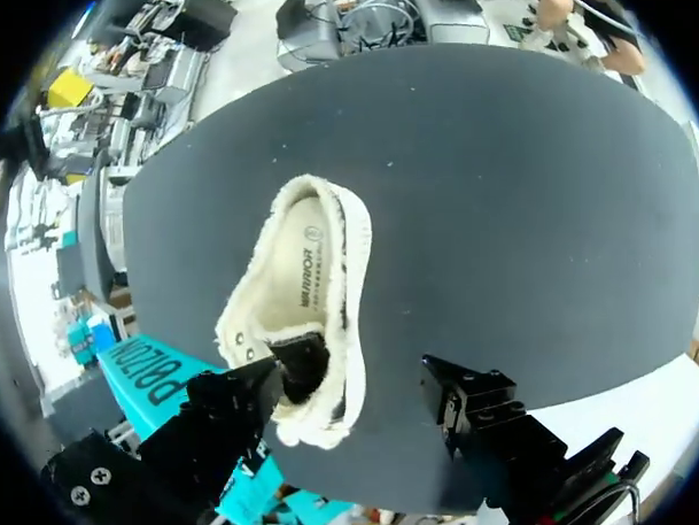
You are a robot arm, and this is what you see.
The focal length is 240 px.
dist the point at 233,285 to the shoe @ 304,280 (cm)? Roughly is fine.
13 centimetres

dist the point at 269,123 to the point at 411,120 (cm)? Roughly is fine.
15 centimetres

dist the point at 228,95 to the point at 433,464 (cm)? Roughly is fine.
181 centimetres

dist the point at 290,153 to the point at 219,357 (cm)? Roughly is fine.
30 centimetres

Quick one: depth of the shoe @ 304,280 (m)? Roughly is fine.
0.19 metres

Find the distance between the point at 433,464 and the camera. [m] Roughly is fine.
0.22 metres

